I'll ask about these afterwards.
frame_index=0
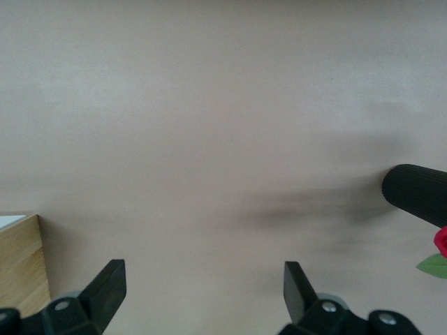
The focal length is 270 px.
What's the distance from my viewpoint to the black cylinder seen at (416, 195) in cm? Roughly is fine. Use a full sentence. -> Measured from the camera, the black cylinder seen at (416, 195) is 48cm away.
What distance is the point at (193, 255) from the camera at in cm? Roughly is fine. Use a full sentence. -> From the lens, the point at (193, 255) is about 61cm away.
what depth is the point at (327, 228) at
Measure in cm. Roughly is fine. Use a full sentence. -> Seen from the camera, the point at (327, 228) lies at a depth of 60cm.
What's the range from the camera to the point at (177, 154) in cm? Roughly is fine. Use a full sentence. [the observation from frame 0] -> The camera sees the point at (177, 154) at a depth of 57cm.
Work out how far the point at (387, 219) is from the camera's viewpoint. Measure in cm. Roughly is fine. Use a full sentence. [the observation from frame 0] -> The camera is separated from the point at (387, 219) by 60cm.
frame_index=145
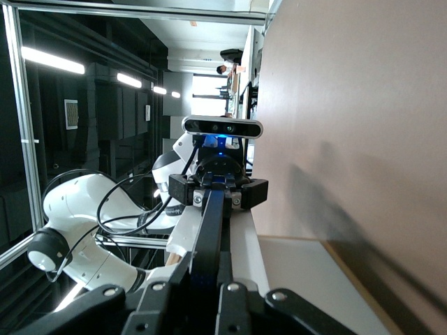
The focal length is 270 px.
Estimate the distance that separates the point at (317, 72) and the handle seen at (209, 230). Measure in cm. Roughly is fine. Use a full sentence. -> Going straight from the point at (317, 72) to the handle seen at (209, 230) covers 40cm.
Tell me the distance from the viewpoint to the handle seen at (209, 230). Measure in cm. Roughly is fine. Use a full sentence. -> The image puts the handle seen at (209, 230) at a depth of 17cm.
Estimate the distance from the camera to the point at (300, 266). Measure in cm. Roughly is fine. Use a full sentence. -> Measured from the camera, the point at (300, 266) is 30cm away.
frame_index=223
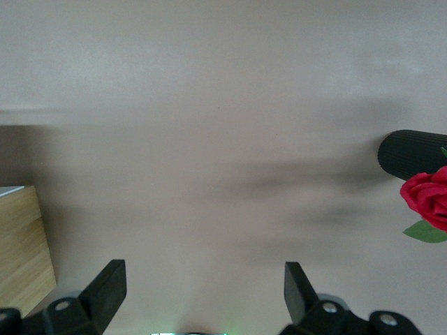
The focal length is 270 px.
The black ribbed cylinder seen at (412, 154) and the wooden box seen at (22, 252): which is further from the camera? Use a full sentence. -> Comparing the black ribbed cylinder seen at (412, 154) with the wooden box seen at (22, 252), the object at greater depth is the wooden box.
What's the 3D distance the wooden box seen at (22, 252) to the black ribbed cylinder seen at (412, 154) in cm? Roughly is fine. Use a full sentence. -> The distance from the wooden box seen at (22, 252) to the black ribbed cylinder seen at (412, 154) is 78cm.
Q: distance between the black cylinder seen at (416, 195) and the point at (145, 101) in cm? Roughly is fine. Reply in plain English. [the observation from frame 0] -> Straight-line distance, the black cylinder seen at (416, 195) to the point at (145, 101): 54cm.
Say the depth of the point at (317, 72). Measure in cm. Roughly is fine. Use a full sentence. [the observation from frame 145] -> The point at (317, 72) has a depth from the camera of 47cm.
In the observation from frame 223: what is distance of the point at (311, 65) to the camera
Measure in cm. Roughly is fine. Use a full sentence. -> The estimated depth of the point at (311, 65) from the camera is 52cm.
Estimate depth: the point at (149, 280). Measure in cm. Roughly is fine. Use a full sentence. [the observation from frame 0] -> The image puts the point at (149, 280) at a depth of 62cm.
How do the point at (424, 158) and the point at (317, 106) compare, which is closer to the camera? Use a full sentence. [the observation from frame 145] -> Looking at the point at (424, 158) and the point at (317, 106), the camera sits closer to the point at (424, 158).
